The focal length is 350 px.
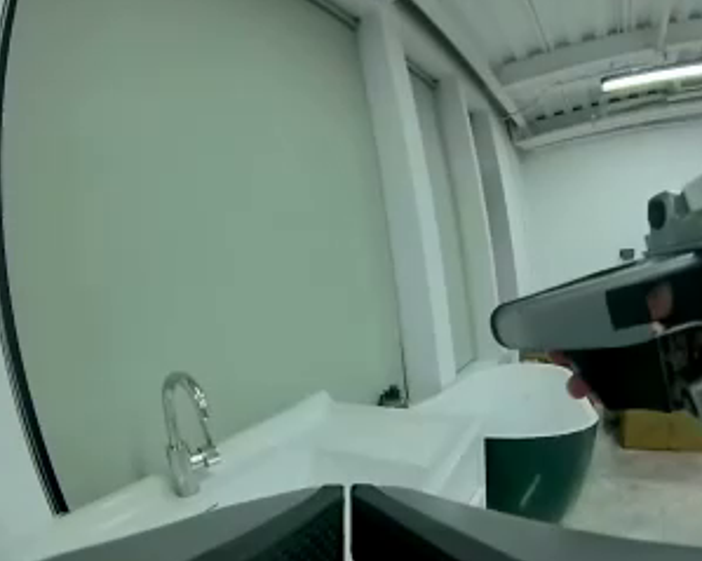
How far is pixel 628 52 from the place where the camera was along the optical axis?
2.342 m

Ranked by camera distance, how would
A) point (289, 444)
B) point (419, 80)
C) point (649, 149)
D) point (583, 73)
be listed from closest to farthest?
point (289, 444)
point (419, 80)
point (583, 73)
point (649, 149)

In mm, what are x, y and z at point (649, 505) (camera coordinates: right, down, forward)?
(1347, 968, 1117)

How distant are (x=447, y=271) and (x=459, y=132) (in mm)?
1129

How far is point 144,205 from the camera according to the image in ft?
2.689

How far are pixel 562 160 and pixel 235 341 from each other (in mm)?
4672

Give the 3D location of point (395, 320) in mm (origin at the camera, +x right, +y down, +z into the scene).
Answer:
(223, 198, 1752)

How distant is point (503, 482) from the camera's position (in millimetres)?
927

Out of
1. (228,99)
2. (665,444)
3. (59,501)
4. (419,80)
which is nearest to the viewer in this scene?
(59,501)

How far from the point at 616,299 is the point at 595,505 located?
1793mm

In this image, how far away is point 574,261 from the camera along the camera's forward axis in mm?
4114

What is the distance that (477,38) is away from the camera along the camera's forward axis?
2549 mm

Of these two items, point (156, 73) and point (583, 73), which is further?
point (583, 73)

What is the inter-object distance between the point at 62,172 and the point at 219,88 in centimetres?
58.3

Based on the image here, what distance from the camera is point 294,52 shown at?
1.376 meters

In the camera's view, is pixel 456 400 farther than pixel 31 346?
Yes

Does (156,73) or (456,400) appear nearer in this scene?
(156,73)

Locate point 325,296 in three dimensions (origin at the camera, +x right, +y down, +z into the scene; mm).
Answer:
(-98, 61, 1340)

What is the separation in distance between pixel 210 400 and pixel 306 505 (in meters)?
0.914

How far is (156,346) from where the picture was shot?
79.2 cm

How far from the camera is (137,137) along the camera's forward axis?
2.687ft

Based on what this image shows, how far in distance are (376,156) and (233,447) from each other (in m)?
1.529

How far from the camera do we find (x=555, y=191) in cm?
417.8
